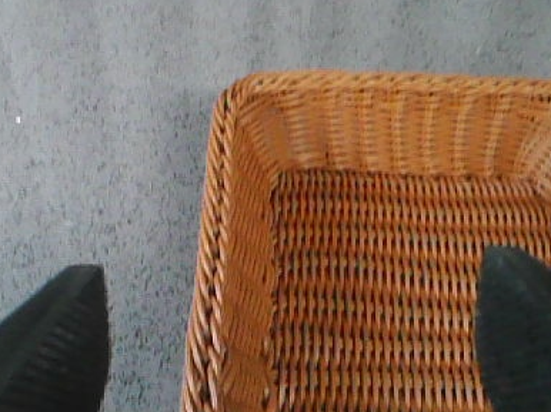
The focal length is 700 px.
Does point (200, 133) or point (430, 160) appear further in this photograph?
point (200, 133)

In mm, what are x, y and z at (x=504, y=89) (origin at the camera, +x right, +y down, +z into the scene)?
(142, -72, 424)

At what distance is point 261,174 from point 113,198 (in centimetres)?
9.5

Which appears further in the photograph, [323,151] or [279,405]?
[323,151]

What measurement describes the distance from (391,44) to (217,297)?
30.8cm

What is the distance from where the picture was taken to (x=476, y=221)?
0.425 metres

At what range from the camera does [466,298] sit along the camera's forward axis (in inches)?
15.51

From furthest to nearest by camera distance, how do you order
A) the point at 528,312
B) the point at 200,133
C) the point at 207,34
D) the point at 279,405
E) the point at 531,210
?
the point at 207,34, the point at 200,133, the point at 531,210, the point at 279,405, the point at 528,312

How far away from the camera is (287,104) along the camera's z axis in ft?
1.403

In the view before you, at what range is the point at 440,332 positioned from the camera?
38.2 cm

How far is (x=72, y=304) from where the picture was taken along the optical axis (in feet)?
0.325

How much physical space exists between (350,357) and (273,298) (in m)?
0.052

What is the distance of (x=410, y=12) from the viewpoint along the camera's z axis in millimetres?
584

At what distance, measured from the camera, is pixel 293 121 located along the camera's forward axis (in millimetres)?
435

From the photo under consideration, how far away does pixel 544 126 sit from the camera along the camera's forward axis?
434 mm

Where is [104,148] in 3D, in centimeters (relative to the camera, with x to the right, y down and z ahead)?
(-11.3, -3.8, 47.0)

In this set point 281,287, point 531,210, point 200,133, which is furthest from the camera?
point 200,133

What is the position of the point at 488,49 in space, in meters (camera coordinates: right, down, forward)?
(0.175, -0.128, 0.557)

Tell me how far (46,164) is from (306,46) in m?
0.217

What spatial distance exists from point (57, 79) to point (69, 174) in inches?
3.70

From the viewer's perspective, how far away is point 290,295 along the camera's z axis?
39.3 centimetres

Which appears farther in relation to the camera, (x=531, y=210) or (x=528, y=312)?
(x=531, y=210)

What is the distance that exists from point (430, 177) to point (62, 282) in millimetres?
369
